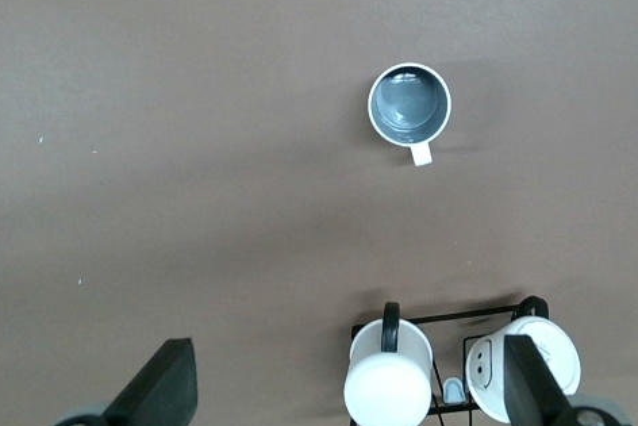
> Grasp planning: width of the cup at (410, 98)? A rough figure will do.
10 cm
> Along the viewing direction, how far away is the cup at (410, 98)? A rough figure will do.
60 cm
